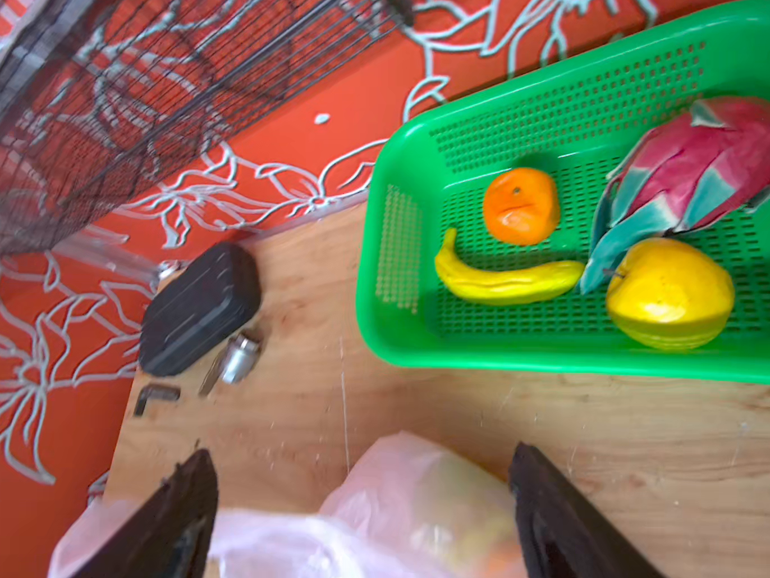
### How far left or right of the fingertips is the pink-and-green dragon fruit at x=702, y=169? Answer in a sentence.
The lateral shift required before the jaws line up with the pink-and-green dragon fruit at x=702, y=169 is 0.241m right.

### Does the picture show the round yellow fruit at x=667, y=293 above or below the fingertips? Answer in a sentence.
In the picture, the round yellow fruit at x=667, y=293 is above the fingertips.

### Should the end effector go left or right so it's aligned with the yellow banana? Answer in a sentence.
For alignment with the yellow banana, the direction of travel is right.

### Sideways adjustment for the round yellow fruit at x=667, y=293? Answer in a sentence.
Measured left/right from the fingertips, the round yellow fruit at x=667, y=293 sits 0.210m right.

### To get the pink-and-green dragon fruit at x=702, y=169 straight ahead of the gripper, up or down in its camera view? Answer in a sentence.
To point right at the pink-and-green dragon fruit at x=702, y=169, the image-frame shift for the gripper is up.

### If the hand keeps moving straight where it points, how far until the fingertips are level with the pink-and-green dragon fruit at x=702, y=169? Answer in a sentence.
Along the gripper's pointing direction, the pink-and-green dragon fruit at x=702, y=169 lies ahead of the fingertips by 0.210m.

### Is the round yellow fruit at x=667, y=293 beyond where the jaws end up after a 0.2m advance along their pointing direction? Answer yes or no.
no

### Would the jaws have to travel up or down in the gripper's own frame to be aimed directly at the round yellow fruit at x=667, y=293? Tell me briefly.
You'd move down.

